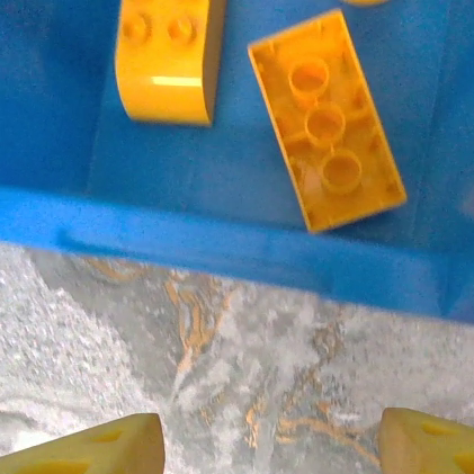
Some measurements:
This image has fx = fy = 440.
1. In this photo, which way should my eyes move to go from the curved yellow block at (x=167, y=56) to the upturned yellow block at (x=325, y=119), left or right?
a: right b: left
a
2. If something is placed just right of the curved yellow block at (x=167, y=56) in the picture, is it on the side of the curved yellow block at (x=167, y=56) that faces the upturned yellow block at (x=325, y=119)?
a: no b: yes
b
